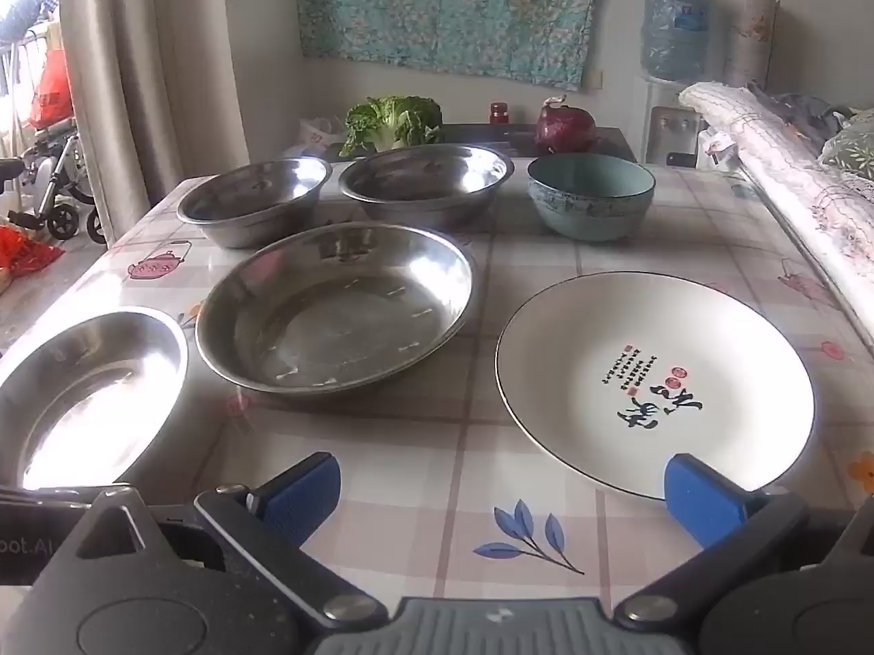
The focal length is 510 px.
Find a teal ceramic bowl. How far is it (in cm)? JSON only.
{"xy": [593, 198], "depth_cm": 42.8}
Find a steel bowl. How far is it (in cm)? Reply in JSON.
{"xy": [331, 309], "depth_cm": 39.1}
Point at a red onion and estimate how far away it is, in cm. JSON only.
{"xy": [562, 128], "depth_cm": 75.4}
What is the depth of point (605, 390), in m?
0.31
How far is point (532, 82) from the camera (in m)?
2.02
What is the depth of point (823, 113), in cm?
79.9
